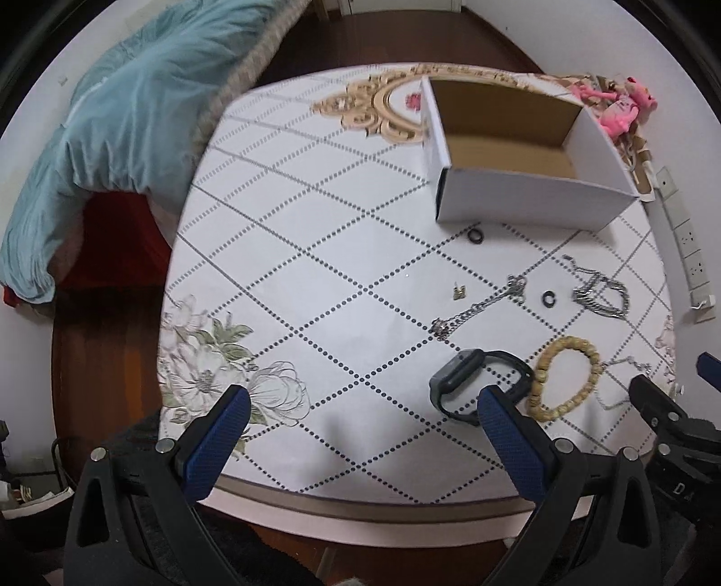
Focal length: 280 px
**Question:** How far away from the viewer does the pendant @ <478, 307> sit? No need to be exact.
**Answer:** Approximately 20 cm.

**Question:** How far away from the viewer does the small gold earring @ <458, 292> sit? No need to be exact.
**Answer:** Approximately 20 cm.

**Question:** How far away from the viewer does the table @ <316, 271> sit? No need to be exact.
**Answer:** Approximately 22 cm.

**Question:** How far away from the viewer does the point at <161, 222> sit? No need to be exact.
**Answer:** Approximately 32 cm.

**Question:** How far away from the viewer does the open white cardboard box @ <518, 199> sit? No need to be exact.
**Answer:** Approximately 17 cm.

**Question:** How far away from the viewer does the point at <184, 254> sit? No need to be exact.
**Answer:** Approximately 25 cm.

